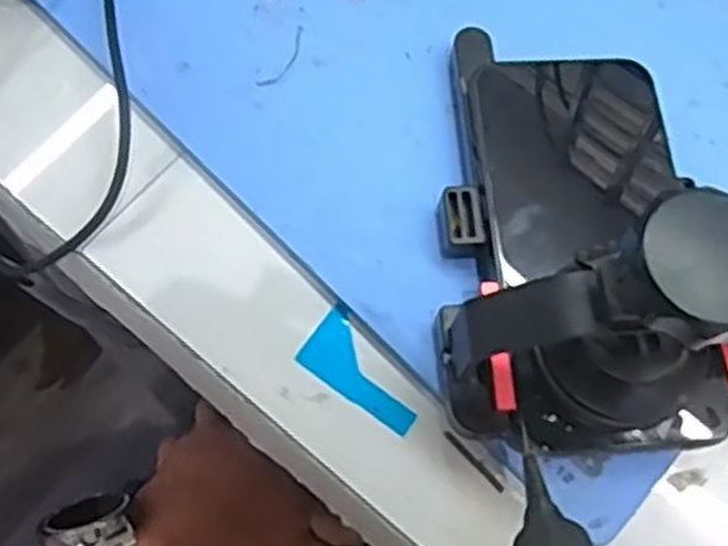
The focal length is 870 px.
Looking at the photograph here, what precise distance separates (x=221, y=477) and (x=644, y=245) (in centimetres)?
31.2

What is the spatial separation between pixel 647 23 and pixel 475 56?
0.284 feet

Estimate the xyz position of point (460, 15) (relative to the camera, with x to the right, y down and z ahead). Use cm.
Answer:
(4.2, -11.2, 36.7)

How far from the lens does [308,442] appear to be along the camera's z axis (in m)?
0.315

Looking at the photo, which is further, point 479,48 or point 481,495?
point 479,48

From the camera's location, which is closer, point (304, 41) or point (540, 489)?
point (540, 489)

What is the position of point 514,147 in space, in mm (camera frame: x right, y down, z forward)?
(56, -47, 320)

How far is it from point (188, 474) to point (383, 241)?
0.206 meters

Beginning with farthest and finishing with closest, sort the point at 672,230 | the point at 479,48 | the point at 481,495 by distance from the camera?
the point at 479,48, the point at 481,495, the point at 672,230

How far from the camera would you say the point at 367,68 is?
35.6 cm

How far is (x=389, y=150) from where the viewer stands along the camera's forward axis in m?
0.344

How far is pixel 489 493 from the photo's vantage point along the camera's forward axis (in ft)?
1.000

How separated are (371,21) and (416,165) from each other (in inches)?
2.80

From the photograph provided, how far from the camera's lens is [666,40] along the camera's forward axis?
36.5 cm

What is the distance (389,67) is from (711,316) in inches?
7.40

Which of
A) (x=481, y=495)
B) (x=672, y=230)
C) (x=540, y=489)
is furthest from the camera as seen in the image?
(x=481, y=495)

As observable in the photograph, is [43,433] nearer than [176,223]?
No

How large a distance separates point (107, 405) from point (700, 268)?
37.03 inches

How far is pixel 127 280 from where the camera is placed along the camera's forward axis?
32.8cm

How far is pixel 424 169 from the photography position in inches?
13.42

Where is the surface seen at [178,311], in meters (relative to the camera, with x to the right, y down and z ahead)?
(-0.069, 0.014, 0.325)

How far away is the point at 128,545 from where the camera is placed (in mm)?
419

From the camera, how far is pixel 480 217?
31.4cm
